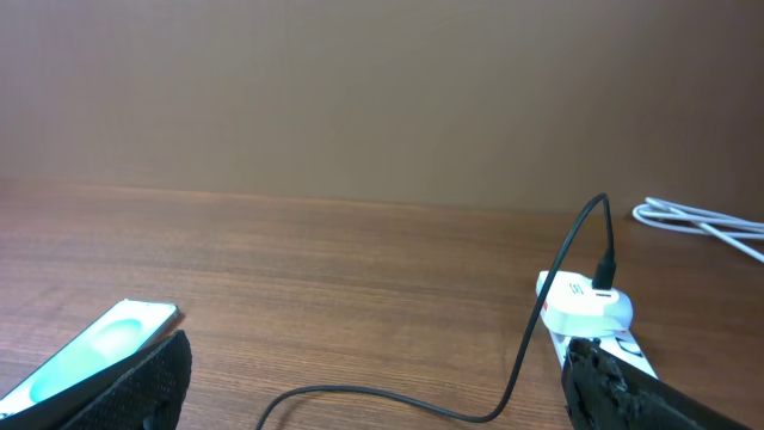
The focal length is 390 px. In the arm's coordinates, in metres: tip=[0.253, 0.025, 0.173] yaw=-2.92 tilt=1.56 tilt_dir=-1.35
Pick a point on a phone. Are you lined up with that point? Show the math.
Phone: at (131, 324)
Spot straight below the gripper: below the picture
Error right in the picture ≈ -0.232 m
Error up in the picture ≈ 0.209 m
Picture right, in the arm's axes = (cos(yaw), sin(yaw)) = (cos(-2.92), sin(-2.92)) = (-0.976, -0.220)
Picture up, in the arm's axes = (-sin(yaw), cos(yaw)) = (0.220, -0.976)
Move = error right × picture right + error up × picture up = -0.232 × (-0.976, -0.220) + 0.209 × (0.220, -0.976) = (0.272, -0.153) m
Target = tip + move = (0.253, 0.025) + (0.272, -0.153) = (0.525, -0.128) m
Length of the move = √(0.272² + (-0.153)²) = 0.312 m
Lined up (within 0.02 m)? 0.312 ≥ 0.02, so no
